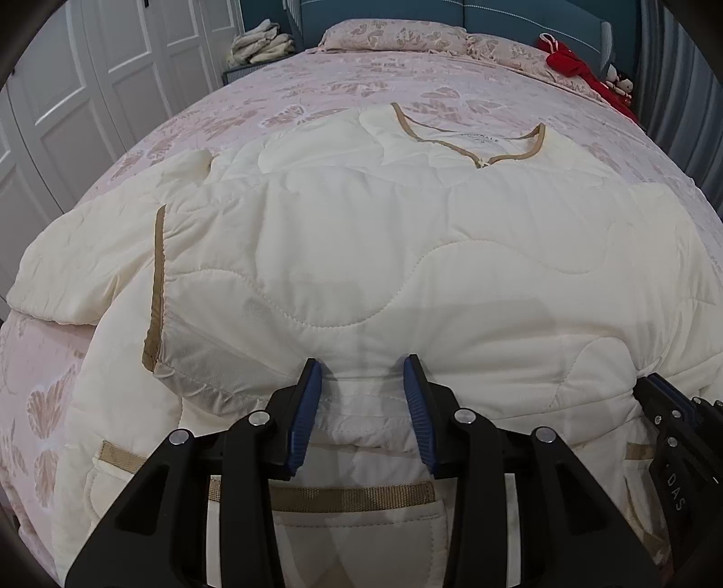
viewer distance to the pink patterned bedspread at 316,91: 16.3 inches
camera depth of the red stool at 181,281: not found
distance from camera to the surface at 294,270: 5.0 inches
